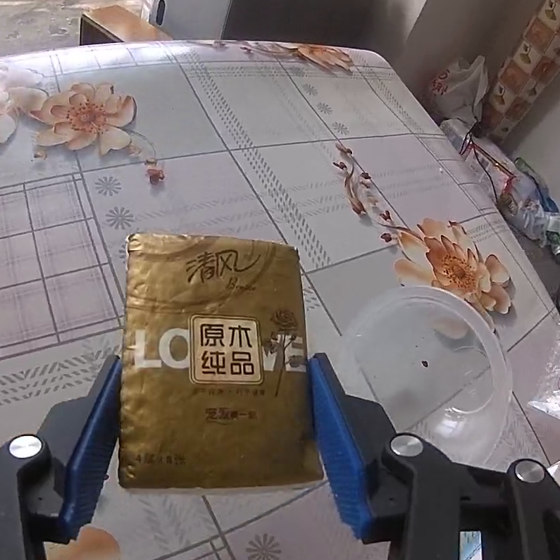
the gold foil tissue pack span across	4.9 centimeters.
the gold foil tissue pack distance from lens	11.1 centimeters.
